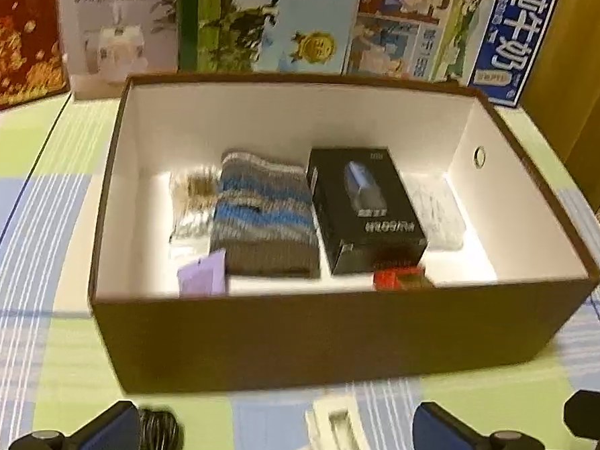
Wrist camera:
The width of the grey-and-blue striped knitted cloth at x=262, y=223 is 0.09 m.
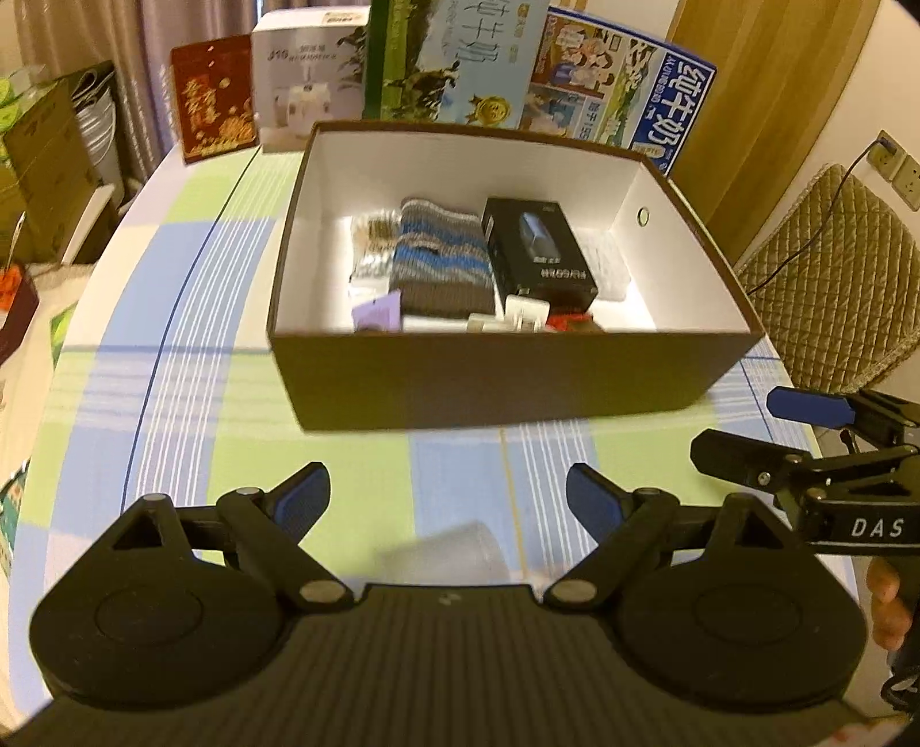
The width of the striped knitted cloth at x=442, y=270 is 0.09 m.
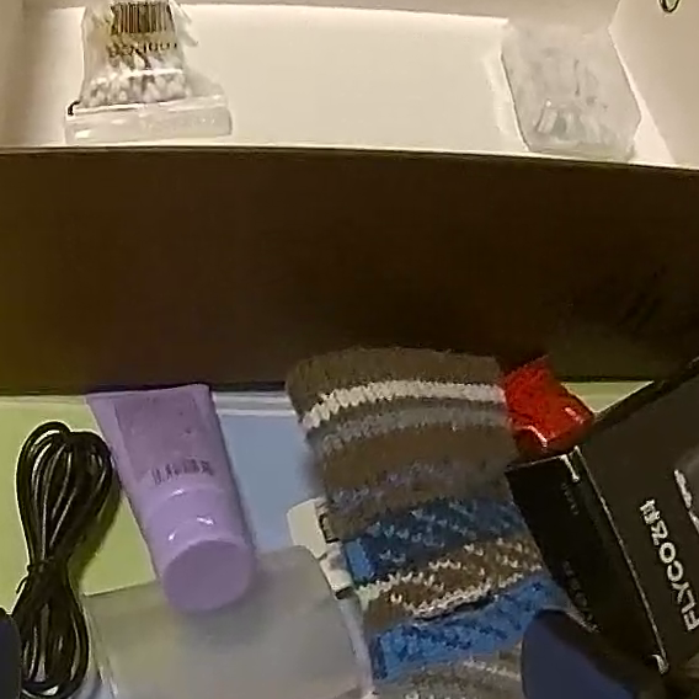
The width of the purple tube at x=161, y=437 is 0.03 m.
